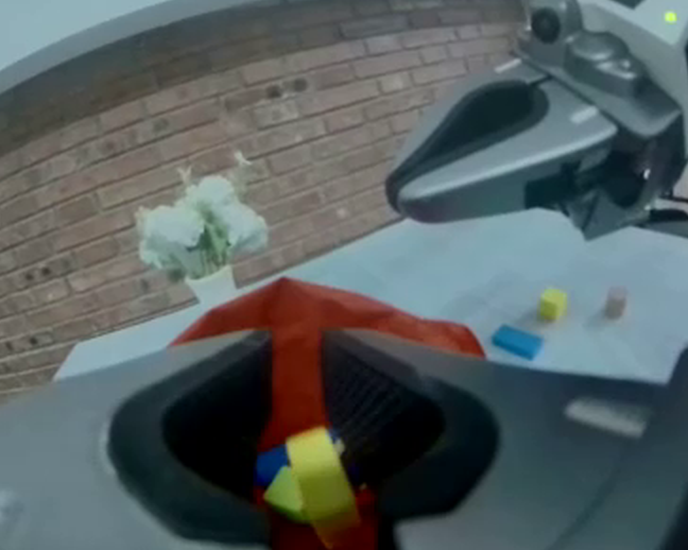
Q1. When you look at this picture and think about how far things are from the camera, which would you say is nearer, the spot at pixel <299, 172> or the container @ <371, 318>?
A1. the container @ <371, 318>

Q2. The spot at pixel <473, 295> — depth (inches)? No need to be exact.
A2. around 20 inches

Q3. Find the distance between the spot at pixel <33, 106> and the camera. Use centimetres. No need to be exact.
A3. around 35 centimetres

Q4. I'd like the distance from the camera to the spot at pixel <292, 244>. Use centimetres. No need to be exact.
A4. around 75 centimetres

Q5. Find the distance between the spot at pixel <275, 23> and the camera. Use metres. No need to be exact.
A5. around 0.51 metres

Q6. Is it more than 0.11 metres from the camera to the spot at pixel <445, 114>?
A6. yes

